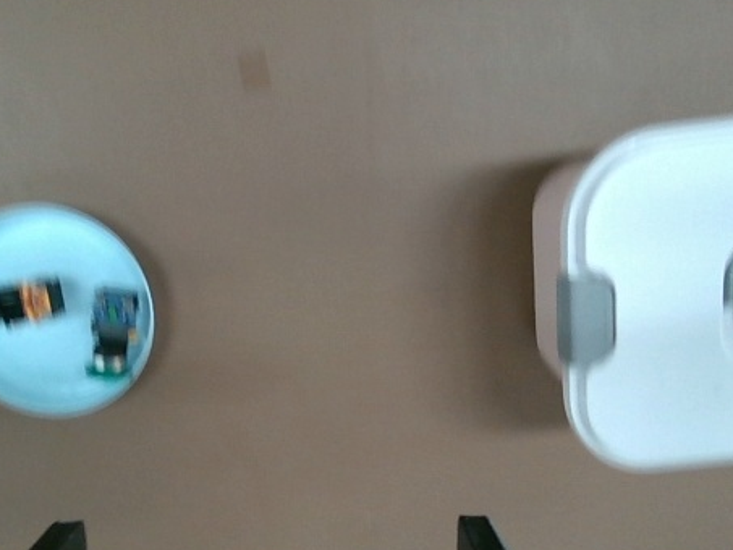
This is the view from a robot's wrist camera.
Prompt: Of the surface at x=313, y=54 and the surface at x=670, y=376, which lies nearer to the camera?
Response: The surface at x=670, y=376

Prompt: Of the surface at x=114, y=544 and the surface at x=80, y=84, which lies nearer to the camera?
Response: The surface at x=80, y=84

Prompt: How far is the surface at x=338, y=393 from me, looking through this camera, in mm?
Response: Around 584mm

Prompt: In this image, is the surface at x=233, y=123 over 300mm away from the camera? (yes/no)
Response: Yes

